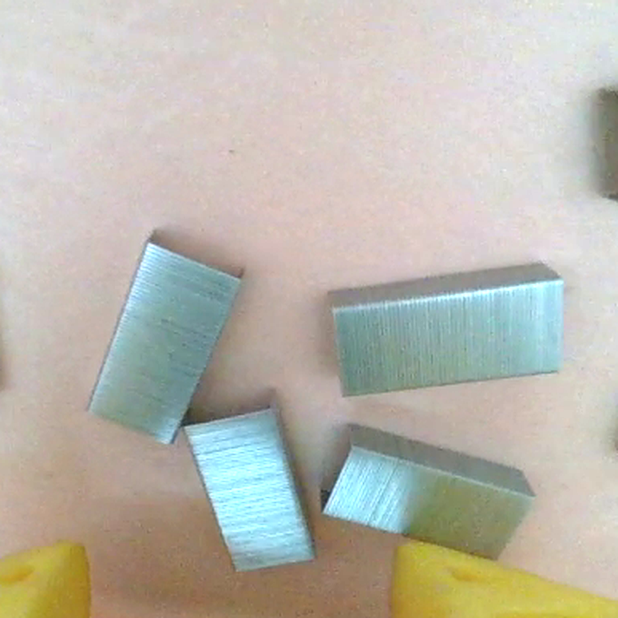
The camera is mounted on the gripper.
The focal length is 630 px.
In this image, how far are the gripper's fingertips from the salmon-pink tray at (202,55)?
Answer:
The fingertips are 7.1 cm from the salmon-pink tray at (202,55).
